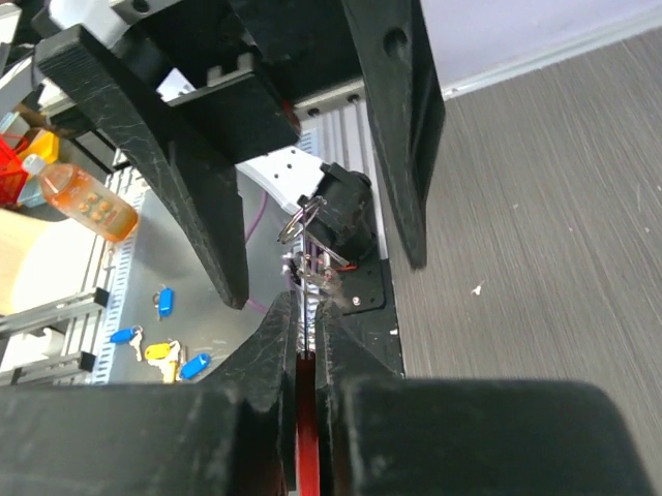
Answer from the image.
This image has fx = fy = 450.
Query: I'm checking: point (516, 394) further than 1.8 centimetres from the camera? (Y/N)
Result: Y
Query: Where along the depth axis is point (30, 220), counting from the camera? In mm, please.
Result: ~1638 millimetres
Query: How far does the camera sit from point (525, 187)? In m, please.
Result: ~0.57 metres
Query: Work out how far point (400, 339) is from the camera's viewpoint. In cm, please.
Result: ~54 centimetres
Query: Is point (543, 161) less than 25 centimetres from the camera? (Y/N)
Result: N
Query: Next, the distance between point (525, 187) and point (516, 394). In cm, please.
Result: ~59 centimetres
